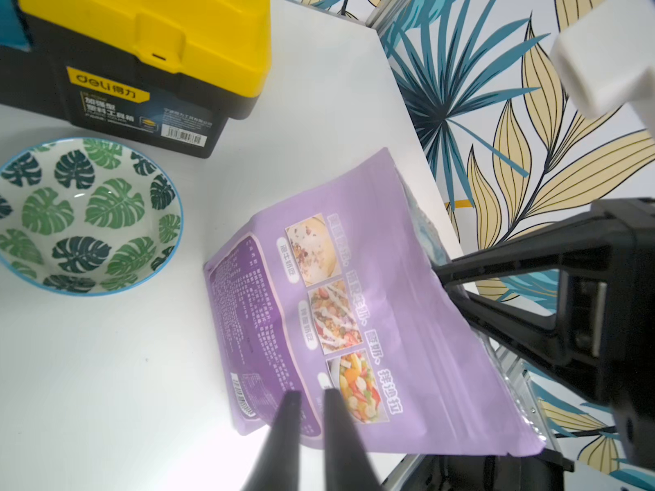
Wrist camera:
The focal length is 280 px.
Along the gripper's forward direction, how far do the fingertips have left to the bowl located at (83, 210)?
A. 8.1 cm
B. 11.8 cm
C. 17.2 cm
C
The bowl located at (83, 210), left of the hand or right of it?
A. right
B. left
B
